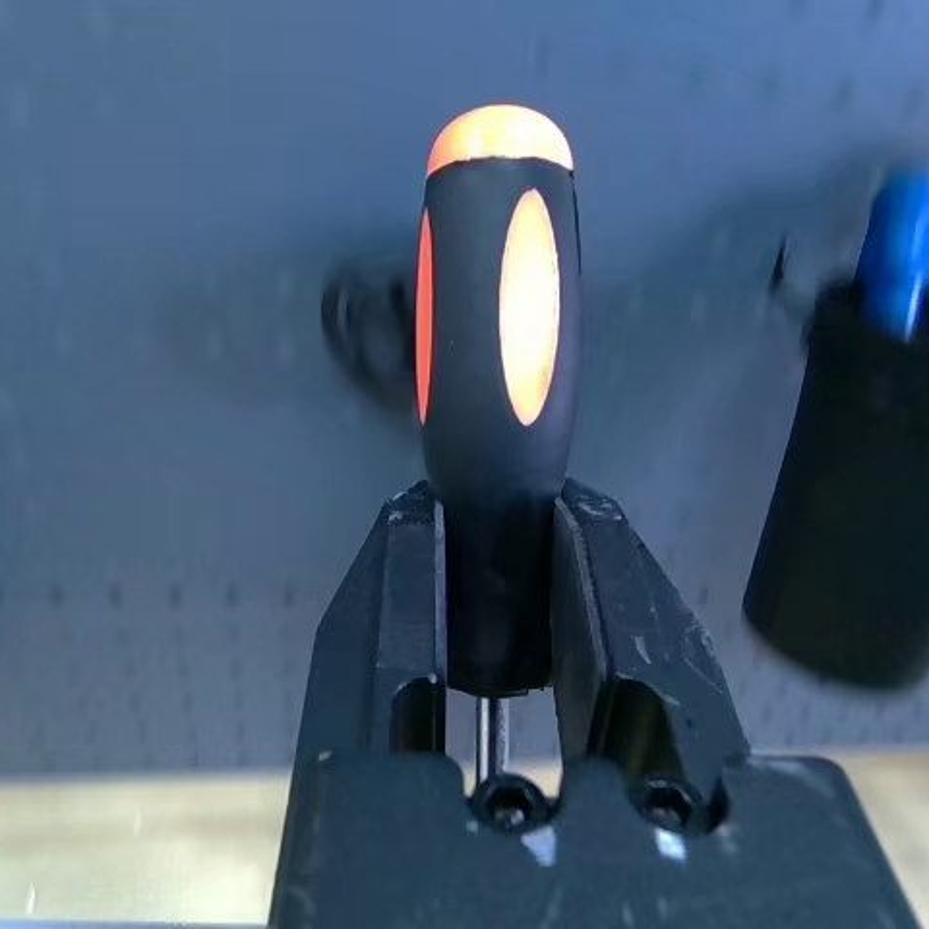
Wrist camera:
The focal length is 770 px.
**How wide should I open the fingers to get around the slim black-and-orange-handled screwdriver?
1. 0.024 m 2. 0.044 m**
1

**Figure out the length of the slim black-and-orange-handled screwdriver.
1. 0.231 m 2. 0.369 m 3. 0.144 m 4. 0.090 m**
4

